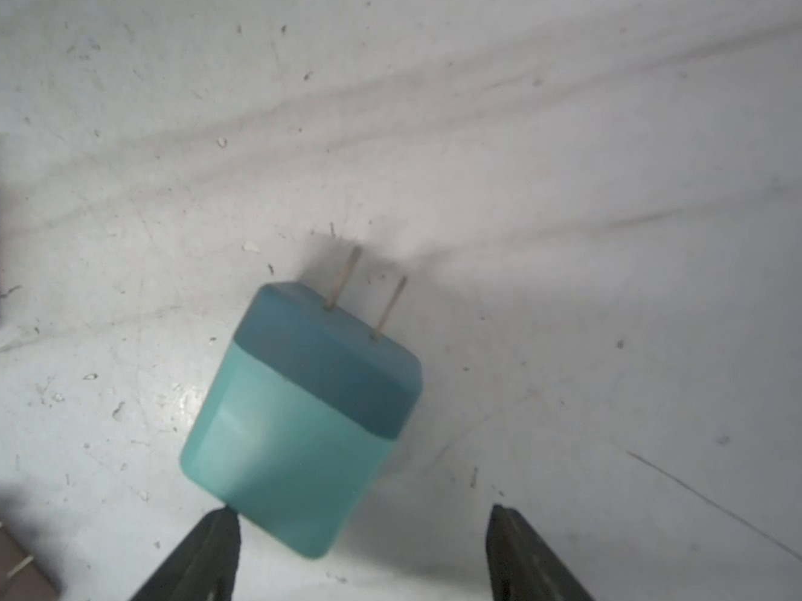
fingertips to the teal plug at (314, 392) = 1.4 in.
